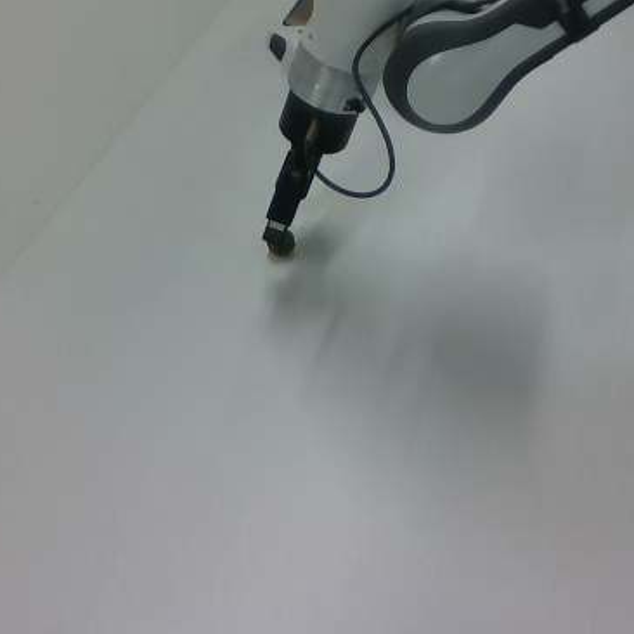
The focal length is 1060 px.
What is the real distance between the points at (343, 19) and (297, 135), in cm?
13.9
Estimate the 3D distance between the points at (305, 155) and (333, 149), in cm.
2.8
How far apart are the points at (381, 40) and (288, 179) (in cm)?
16.3
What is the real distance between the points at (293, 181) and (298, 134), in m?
0.047
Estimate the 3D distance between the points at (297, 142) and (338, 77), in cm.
9.1
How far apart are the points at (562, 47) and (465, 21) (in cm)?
8.1
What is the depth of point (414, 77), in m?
0.881
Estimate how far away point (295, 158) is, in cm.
105.8
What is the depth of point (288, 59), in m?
1.032
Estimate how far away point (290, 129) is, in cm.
104.9
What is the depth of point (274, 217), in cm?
106.2
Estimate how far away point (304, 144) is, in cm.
104.6
